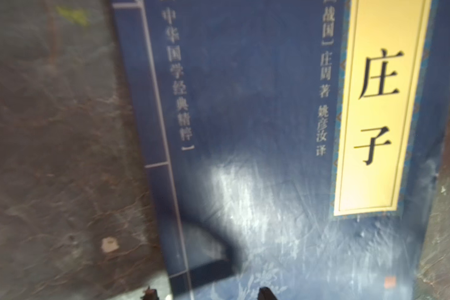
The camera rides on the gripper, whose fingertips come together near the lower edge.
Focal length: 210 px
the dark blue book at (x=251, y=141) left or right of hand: Right.
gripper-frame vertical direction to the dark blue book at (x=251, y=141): Up.
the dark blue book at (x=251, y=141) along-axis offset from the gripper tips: 1.0 inches.
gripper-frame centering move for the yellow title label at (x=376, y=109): Right by 3.0 inches, then up by 2.9 inches.
